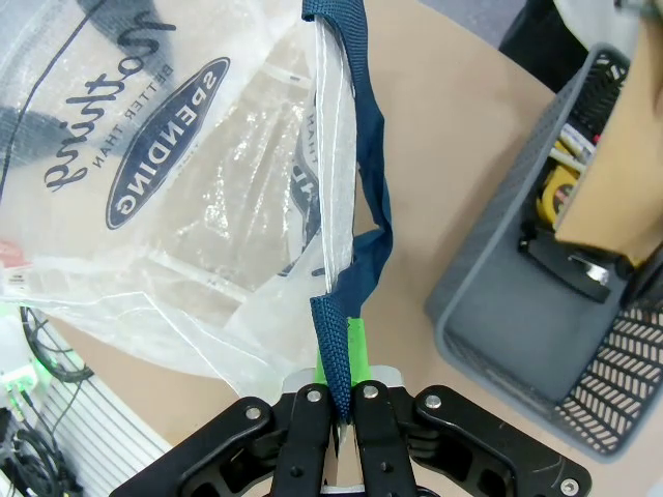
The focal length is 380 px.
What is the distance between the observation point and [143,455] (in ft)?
1.806

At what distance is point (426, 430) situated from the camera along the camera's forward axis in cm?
9.2

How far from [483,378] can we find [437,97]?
290mm

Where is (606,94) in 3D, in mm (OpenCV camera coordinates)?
(248, -146, 253)

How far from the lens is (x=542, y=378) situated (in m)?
0.353

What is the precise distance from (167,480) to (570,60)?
0.523m

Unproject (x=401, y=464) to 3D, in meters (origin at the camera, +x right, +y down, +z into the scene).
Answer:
(0.015, 0.046, 0.074)

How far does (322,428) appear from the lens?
0.292ft

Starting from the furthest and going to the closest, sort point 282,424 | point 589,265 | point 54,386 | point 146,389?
point 54,386 → point 146,389 → point 589,265 → point 282,424

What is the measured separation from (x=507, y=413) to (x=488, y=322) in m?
0.109

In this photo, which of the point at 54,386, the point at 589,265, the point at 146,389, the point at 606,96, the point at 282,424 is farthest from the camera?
the point at 54,386

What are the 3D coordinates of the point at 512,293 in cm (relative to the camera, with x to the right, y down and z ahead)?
(18.6, 3.9, 35.8)

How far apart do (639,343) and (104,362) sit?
60.4 centimetres

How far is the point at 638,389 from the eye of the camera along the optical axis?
0.847ft

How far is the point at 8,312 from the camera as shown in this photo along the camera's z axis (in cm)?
56.5

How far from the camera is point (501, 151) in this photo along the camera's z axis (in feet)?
1.203

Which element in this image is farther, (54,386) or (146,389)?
(54,386)

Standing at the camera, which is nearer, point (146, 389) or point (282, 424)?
point (282, 424)

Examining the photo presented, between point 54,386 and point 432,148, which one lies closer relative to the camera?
point 432,148

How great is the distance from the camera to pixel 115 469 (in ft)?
1.827

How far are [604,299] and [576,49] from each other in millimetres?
292

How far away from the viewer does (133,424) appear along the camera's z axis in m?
0.553

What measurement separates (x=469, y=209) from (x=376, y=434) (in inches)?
12.86
